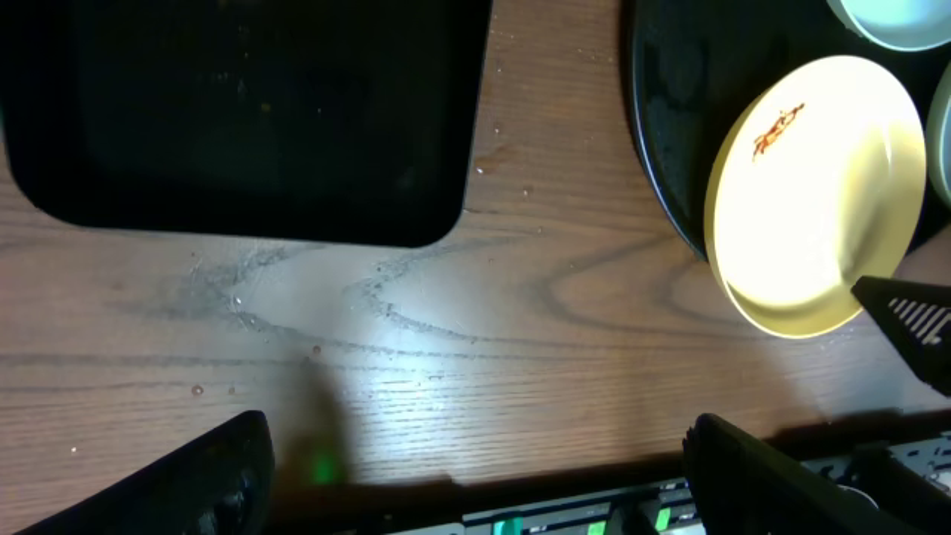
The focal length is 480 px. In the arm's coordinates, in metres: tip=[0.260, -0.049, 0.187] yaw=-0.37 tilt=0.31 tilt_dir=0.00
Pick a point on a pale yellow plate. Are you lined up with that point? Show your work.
Pale yellow plate: at (818, 177)
Where the gripper would land: (379, 213)
Error right in the image: about 0.303 m
Error up in the image: about 0.011 m
Image right, in the arm's axes = (cos(yaw), sin(yaw)) = (cos(-0.37), sin(-0.37)) = (0.932, -0.362)
Image up, in the arm's axes = (-sin(yaw), cos(yaw)) = (0.362, 0.932)
Move = error right * image right + error up * image up = 0.303 * (0.932, -0.362) + 0.011 * (0.362, 0.932) = (0.286, -0.099) m
New position = tip + move = (0.260, -0.049) + (0.286, -0.099) = (0.546, -0.148) m
Length of the move = sqrt(0.286^2 + (-0.099)^2) = 0.303 m
Lined up (within 0.02 m)? 0.303 >= 0.02, so no
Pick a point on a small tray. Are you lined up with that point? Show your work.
Small tray: at (715, 49)
Where the gripper would land: (379, 213)
Error right in the image: about 0.206 m
Error up in the image: about 0.092 m
Image right, in the arm's axes = (cos(yaw), sin(yaw)) = (cos(-0.37), sin(-0.37)) = (0.932, -0.362)
Image up, in the arm's axes = (-sin(yaw), cos(yaw)) = (0.362, 0.932)
Move = error right * image right + error up * image up = 0.206 * (0.932, -0.362) + 0.092 * (0.362, 0.932) = (0.225, 0.011) m
New position = tip + move = (0.260, -0.049) + (0.225, 0.011) = (0.485, -0.038) m
Length of the move = sqrt(0.225^2 + 0.011^2) = 0.225 m
Lined up (within 0.02 m)? 0.225 >= 0.02, so no
